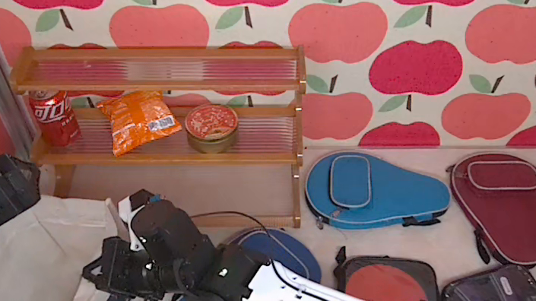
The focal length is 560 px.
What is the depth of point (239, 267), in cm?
64.8
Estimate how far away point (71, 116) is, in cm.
99.0
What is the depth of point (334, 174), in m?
1.139
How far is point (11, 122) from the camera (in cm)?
117.3
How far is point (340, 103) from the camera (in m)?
1.185
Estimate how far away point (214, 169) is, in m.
1.212
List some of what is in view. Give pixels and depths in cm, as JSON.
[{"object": "red soda can", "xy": [53, 112], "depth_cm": 95.7}, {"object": "wooden two-tier shelf", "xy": [240, 106], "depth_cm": 119.6}, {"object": "orange snack bag", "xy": [137, 118], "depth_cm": 100.6}, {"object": "round gold red tin", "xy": [210, 129], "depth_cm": 100.3}]
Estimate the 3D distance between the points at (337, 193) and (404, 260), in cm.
18.3
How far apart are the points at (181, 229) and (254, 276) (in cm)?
10.0
